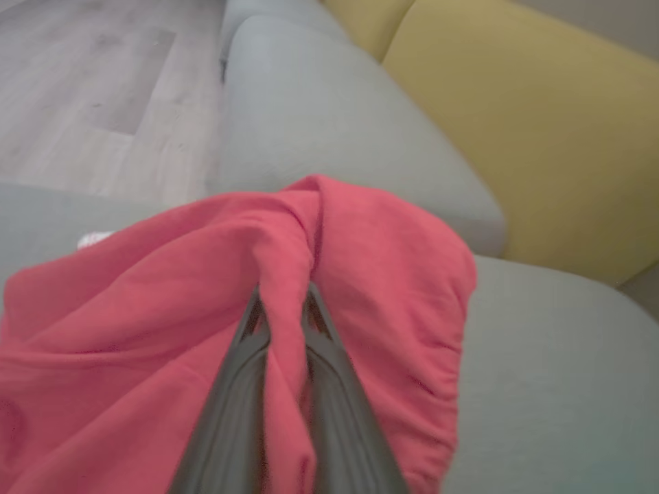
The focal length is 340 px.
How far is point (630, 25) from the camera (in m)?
0.811
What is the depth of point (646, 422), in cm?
32.8
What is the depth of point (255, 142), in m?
0.606
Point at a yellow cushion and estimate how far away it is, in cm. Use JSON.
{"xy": [584, 127], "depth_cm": 62.2}
